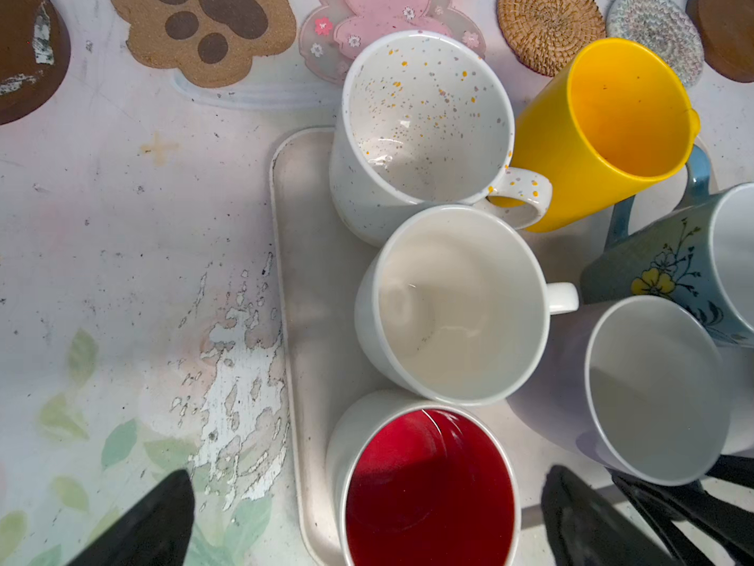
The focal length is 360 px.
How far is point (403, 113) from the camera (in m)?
0.237
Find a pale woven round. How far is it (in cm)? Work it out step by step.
Position in the image: (646, 18)
Opposite edges: (614, 0), (704, 60)
Size in pixels = sqrt((704 - 614)^2 + (60 - 0)^2) = 108 px
Actual size: about 10.5 cm
Distance from the camera = focal length * actual size / size in pixels = 360 * 10.5 / 108 = 35.0 cm
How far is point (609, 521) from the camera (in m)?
0.070
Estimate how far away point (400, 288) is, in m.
0.250
